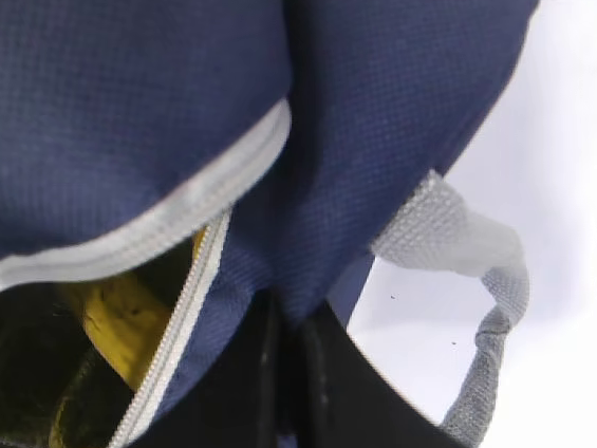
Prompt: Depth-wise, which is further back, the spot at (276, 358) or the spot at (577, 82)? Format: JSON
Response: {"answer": "spot at (577, 82)"}

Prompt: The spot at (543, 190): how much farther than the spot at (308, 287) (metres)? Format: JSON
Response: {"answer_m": 0.22}

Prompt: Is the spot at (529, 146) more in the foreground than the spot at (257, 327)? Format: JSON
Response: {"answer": false}

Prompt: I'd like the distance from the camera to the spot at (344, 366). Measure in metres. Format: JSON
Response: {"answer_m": 0.08}

